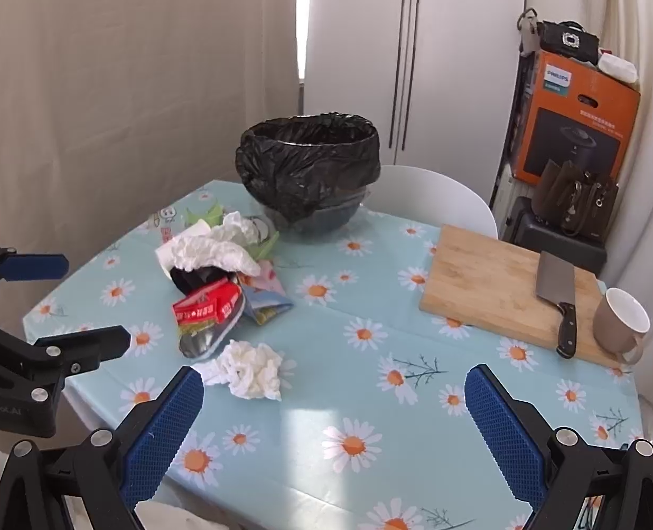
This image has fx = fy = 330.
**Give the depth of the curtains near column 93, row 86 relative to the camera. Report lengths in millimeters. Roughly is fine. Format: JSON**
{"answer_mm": 559}

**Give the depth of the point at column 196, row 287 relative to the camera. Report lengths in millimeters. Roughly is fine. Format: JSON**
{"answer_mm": 422}

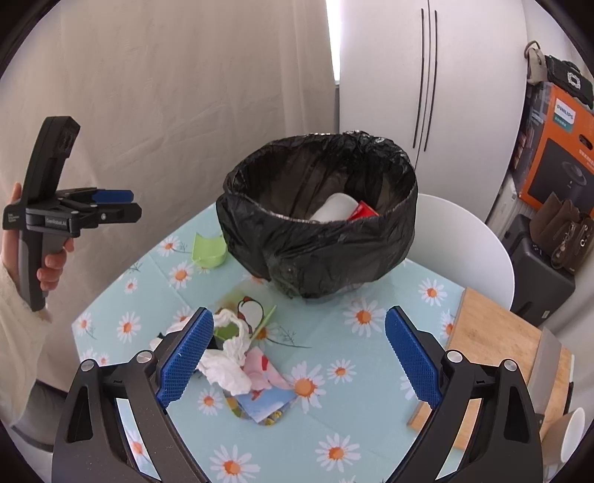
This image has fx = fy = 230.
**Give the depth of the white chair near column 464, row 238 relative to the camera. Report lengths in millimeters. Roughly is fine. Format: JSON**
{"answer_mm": 374}

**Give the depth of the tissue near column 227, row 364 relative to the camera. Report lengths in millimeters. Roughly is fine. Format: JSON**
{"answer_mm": 231}

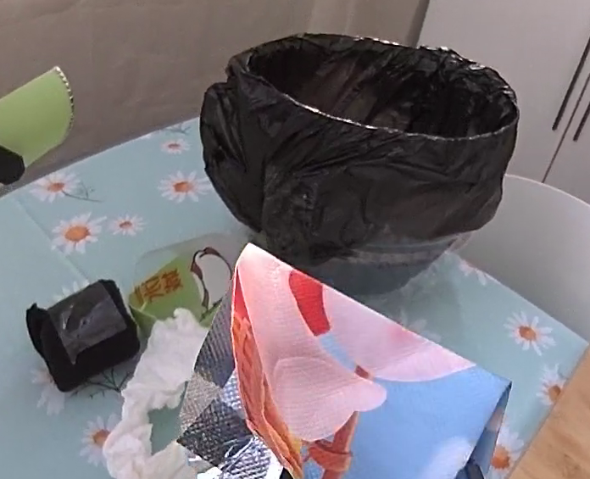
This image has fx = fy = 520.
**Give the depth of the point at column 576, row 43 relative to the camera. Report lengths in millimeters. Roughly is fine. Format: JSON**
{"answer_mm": 1131}

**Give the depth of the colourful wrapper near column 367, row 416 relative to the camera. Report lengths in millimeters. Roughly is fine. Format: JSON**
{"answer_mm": 122}

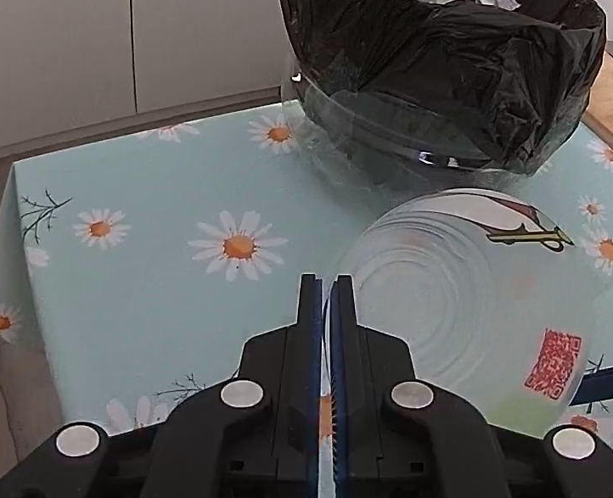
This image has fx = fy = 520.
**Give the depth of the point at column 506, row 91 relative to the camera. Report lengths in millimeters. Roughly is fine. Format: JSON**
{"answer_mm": 269}

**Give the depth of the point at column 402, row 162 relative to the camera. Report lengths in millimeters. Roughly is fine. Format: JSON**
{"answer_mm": 357}

